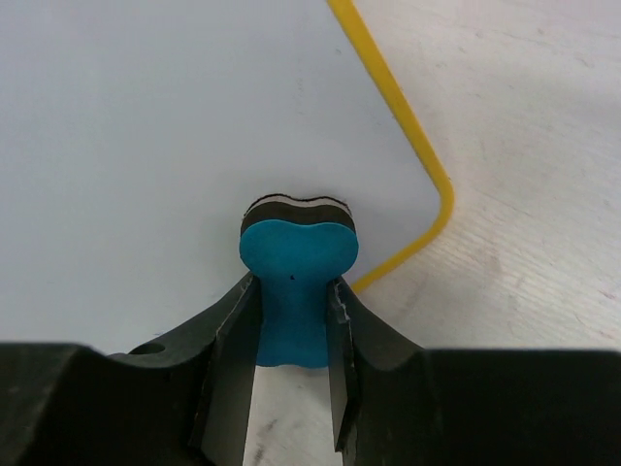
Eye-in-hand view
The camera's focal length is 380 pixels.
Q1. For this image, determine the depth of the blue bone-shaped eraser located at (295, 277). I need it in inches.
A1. I'd say 5 inches.

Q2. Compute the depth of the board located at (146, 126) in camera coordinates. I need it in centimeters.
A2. I'd say 23 centimeters.

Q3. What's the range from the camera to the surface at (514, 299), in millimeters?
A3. I'd estimate 153 millimeters.

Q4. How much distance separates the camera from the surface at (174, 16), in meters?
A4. About 0.24 meters.

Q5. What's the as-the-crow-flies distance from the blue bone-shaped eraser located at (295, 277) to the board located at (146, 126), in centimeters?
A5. The distance is about 16 centimeters.

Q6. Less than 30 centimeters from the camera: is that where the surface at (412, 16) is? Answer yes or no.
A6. yes

